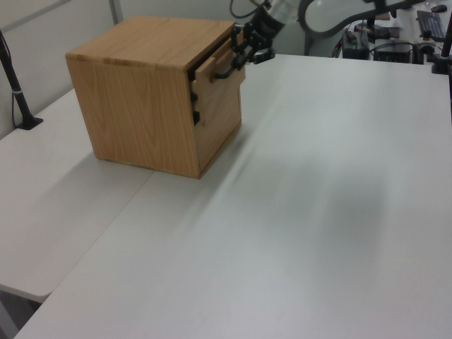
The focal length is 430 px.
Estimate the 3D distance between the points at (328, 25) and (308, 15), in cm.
4.7
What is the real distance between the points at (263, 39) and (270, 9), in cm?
9.6
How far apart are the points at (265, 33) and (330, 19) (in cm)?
20.4
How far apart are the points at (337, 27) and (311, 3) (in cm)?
7.0
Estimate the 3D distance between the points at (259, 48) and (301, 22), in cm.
19.2
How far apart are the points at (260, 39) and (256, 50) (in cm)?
2.9
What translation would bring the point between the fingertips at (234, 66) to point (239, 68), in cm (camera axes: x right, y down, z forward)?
1.3, 0.8, -1.1
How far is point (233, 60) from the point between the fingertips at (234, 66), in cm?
2.3
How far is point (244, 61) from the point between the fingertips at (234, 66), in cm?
3.8
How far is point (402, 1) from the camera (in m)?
0.819
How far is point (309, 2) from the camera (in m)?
0.865
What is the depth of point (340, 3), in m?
0.846
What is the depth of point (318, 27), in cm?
87.6
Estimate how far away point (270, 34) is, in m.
1.030
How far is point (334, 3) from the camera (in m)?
0.847
